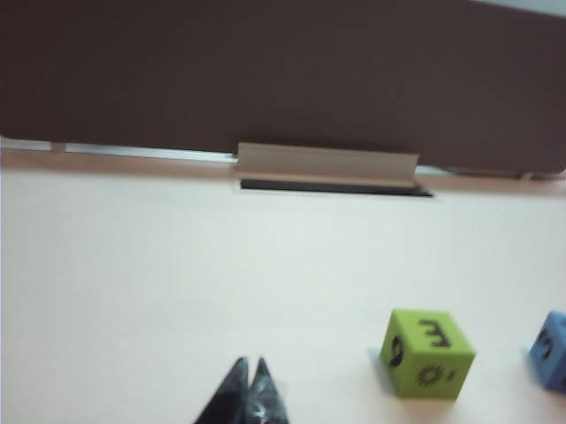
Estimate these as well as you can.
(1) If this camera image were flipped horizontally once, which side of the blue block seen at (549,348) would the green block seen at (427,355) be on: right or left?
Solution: right
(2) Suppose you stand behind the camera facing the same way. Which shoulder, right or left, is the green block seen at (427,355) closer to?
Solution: right
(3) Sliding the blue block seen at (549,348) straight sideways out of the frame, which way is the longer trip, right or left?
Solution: left
